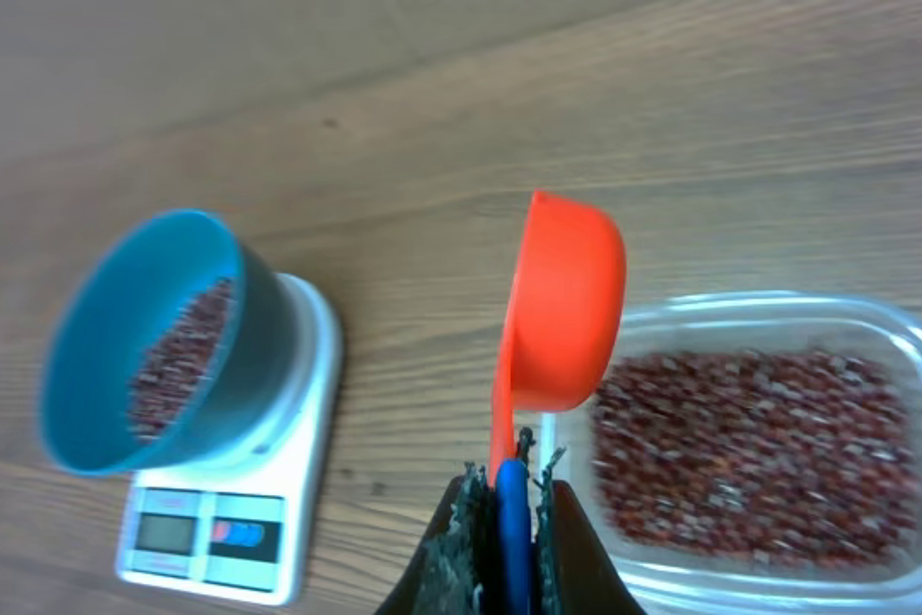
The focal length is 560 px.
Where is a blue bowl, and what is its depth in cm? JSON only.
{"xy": [180, 253], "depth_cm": 39.3}
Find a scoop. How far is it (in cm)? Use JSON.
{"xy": [562, 316], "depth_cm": 11.9}
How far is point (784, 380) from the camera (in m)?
0.253
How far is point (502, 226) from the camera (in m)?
0.395
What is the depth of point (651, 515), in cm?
26.1
